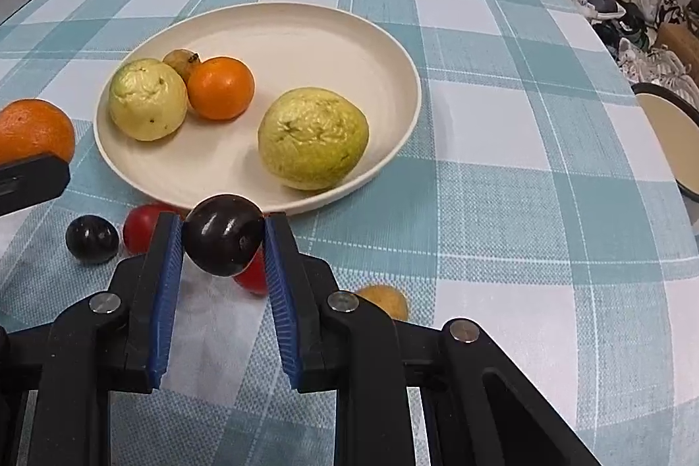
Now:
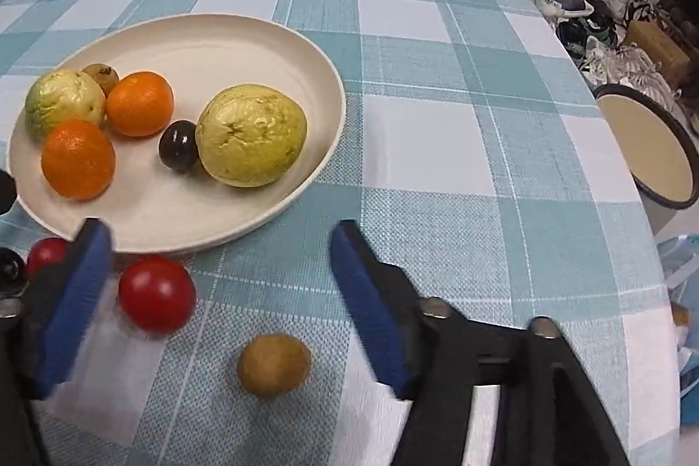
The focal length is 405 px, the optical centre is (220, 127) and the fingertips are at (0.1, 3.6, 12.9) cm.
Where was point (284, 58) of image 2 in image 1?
[357, 45]
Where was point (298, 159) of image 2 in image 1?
[366, 151]
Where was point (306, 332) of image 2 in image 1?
[398, 288]
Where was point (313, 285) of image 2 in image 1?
[400, 246]
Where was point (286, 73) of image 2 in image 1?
[361, 58]
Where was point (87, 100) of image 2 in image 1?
[169, 83]
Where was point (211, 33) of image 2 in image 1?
[286, 21]
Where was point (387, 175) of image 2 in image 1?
[456, 150]
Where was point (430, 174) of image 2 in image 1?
[493, 150]
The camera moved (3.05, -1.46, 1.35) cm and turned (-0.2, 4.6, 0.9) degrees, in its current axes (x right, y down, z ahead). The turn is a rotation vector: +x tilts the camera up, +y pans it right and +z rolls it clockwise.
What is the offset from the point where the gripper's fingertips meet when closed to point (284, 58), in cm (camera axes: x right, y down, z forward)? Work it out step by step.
Match in image 1: (357, 45)
Lens distortion: too large to triangulate
Estimated depth ≈ 26.5 cm
Right of the camera = (x − centre x) × depth / focal length = (284 − 220) × 26.5 / 405 = 4.2 cm
Down from the camera = (y − centre y) × depth / focal length = (58 − 127) × 26.5 / 405 = -4.5 cm
From the fingertips = (right, down, depth) − fingertips = (4.2, -4.5, 26.5) − (0.1, 3.6, 12.9) = (4.1, -8.1, 13.6) cm
Between the fingers? no
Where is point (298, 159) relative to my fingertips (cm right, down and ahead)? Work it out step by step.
Match in image 1: (366, 151)
Lens distortion: too large to triangulate
Estimated depth ≈ 20.4 cm
Right of the camera = (x − centre x) × depth / focal length = (298 − 220) × 20.4 / 405 = 3.9 cm
Down from the camera = (y − centre y) × depth / focal length = (159 − 127) × 20.4 / 405 = 1.6 cm
From the fingertips = (right, down, depth) − fingertips = (3.9, 1.6, 20.4) − (0.1, 3.6, 12.9) = (3.8, -2.0, 7.5) cm
Between the fingers? no
